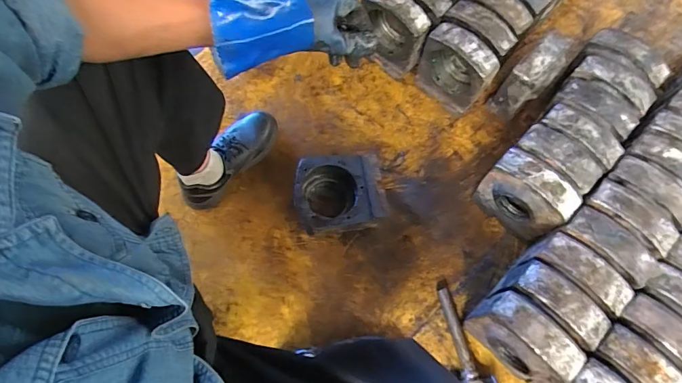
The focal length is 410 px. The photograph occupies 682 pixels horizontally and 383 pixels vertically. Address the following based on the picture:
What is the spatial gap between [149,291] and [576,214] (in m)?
0.753

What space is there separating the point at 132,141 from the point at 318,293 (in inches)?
19.89

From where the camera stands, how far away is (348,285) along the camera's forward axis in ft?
2.917

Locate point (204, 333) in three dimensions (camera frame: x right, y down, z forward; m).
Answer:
(-0.154, 0.161, 0.459)

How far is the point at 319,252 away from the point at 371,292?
145 millimetres

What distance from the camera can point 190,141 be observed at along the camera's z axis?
28.16 inches

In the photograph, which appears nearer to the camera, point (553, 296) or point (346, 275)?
point (553, 296)

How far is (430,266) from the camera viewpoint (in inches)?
35.76

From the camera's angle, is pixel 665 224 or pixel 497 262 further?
pixel 497 262

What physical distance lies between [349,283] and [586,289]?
448mm

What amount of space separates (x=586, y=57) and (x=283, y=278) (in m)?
0.825

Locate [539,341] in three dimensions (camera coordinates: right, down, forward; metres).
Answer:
(0.329, 0.248, 0.673)

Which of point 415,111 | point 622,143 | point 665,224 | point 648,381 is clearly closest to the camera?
point 648,381

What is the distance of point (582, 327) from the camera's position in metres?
0.688

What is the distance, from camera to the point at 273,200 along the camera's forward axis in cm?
94.8

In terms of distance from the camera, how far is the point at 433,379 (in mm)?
393

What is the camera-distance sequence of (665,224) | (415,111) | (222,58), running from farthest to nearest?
1. (415,111)
2. (665,224)
3. (222,58)

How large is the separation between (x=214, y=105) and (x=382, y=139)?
0.420 metres

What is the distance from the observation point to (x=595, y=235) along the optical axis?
74.3 centimetres

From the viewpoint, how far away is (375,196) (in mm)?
886

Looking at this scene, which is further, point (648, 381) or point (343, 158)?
point (343, 158)

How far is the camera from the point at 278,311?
86.6 cm

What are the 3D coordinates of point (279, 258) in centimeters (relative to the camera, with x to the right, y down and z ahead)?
(-13.6, 15.0, 90.7)
